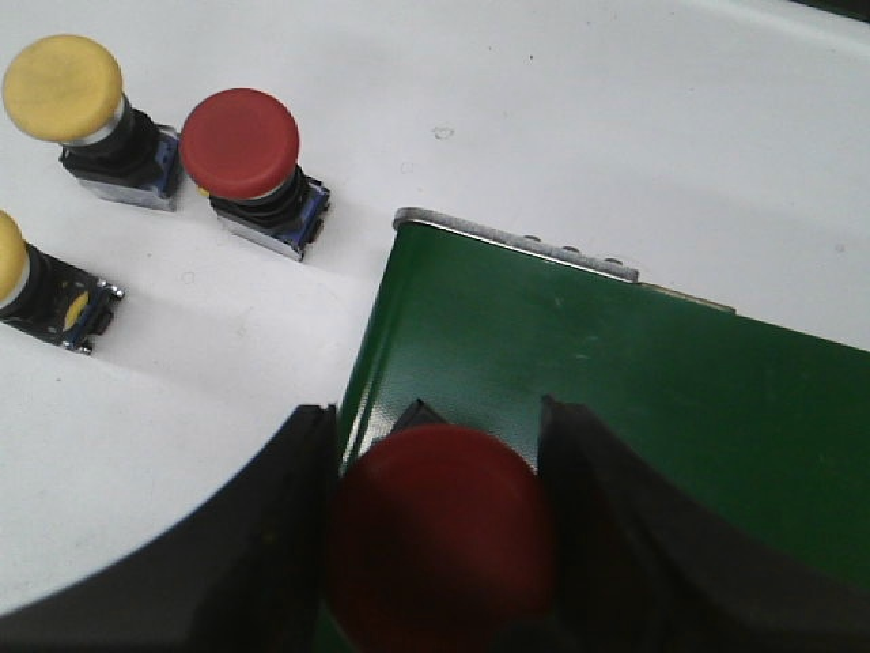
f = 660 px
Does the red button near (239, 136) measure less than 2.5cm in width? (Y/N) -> N
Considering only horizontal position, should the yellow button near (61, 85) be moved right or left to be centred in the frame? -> Right
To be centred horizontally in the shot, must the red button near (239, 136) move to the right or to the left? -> Right
